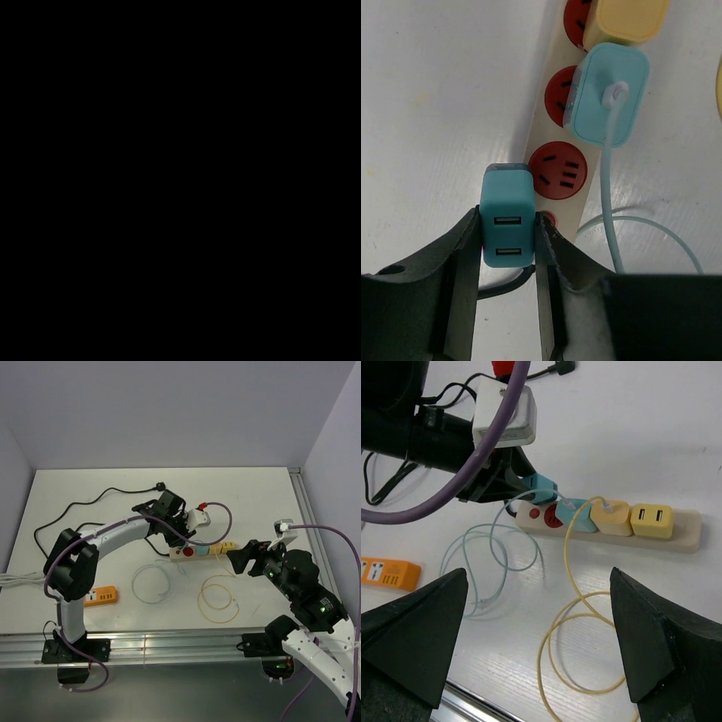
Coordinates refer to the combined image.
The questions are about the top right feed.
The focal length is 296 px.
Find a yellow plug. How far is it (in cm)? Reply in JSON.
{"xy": [625, 19], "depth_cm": 11.9}
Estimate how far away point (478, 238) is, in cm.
12.5
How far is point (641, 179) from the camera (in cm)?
21.0
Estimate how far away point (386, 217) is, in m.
0.234
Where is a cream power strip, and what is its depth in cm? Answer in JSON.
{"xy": [542, 113], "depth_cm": 17.8}
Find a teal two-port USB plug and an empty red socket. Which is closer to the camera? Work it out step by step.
Teal two-port USB plug: pixel (507, 194), depth ≈ 13.9 cm
Empty red socket: pixel (559, 170), depth ≈ 18.4 cm
Depths: 13.9 < 18.4
Closer: teal two-port USB plug
